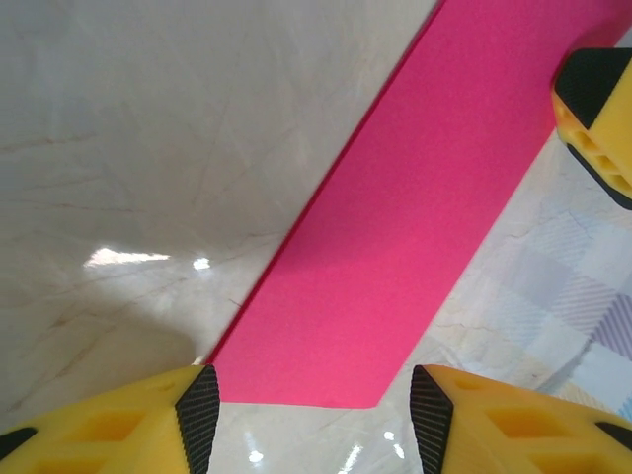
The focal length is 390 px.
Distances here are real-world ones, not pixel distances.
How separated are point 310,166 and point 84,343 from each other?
58 millimetres

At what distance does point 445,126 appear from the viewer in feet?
0.365

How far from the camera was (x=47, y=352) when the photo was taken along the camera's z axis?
0.070m

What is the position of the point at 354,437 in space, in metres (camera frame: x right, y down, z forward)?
(0.021, 0.094, 0.182)

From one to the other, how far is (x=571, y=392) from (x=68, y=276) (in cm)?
77.8

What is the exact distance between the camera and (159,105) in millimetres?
62

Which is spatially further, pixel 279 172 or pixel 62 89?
pixel 279 172

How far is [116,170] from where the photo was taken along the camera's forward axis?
0.063 m

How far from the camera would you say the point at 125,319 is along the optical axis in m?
0.077

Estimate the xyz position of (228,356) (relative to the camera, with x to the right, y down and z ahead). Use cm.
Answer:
(-2.1, 3.1, 10.0)

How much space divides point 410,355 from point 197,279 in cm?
12.5

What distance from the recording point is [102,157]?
0.061 m

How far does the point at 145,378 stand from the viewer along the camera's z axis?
8.7cm

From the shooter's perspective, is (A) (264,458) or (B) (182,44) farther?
(A) (264,458)

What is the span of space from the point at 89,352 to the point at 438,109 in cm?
10.2

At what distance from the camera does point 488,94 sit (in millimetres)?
117

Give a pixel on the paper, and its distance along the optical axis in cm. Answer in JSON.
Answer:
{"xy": [416, 227], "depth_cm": 12.6}

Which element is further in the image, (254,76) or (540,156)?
(540,156)
